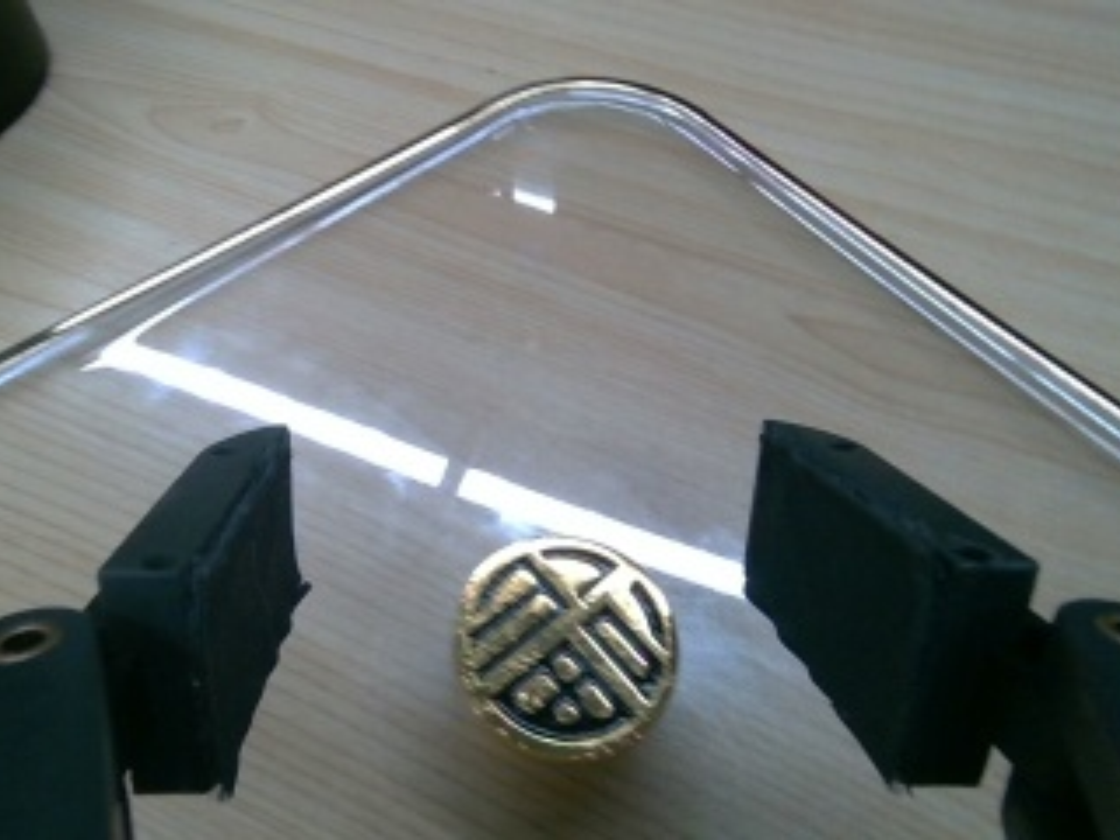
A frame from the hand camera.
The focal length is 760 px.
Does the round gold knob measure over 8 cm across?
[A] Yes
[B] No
B
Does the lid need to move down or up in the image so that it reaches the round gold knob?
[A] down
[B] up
A
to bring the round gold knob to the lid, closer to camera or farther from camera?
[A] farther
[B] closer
A
